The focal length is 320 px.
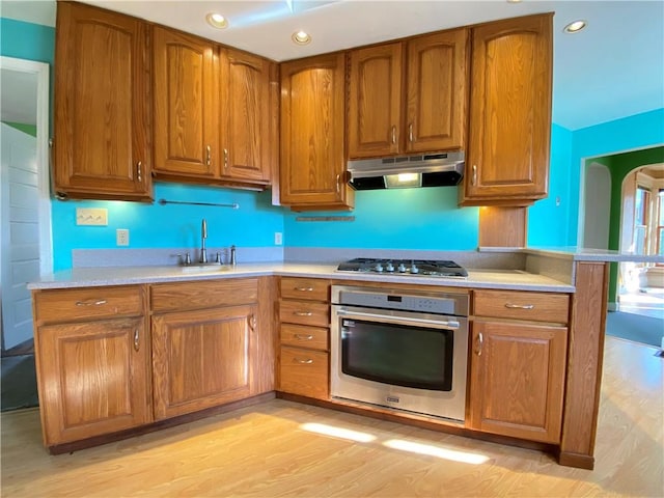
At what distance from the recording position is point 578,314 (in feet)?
5.02

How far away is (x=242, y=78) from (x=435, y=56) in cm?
126

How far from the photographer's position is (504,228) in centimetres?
221

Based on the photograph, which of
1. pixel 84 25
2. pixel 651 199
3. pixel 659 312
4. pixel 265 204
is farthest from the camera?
pixel 651 199

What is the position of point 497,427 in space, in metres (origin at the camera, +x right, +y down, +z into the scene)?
(0.86, 0.93, 1.66)

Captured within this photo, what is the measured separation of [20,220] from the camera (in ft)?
9.95

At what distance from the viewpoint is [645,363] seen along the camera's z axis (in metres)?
2.85

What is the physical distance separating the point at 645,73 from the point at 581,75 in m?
0.48

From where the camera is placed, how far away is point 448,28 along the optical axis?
1.90 metres

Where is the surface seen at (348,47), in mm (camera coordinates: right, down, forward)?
(107, -1345, 2127)

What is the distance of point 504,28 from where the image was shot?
5.97ft

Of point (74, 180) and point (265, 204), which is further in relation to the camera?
point (265, 204)

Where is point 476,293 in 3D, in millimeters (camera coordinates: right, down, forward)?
(756, 230, 1668)

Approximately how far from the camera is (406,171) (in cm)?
202

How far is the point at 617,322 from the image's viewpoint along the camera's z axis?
4.16 metres

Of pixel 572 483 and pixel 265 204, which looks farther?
pixel 265 204

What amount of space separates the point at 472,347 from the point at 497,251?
836mm

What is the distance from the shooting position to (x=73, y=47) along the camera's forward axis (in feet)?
5.71

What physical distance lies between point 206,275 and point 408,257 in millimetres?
1439

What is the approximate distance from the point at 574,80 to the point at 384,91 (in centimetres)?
164

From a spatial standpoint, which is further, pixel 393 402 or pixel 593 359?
pixel 393 402

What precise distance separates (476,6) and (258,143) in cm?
152

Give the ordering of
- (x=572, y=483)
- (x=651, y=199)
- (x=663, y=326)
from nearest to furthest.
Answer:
(x=572, y=483), (x=663, y=326), (x=651, y=199)
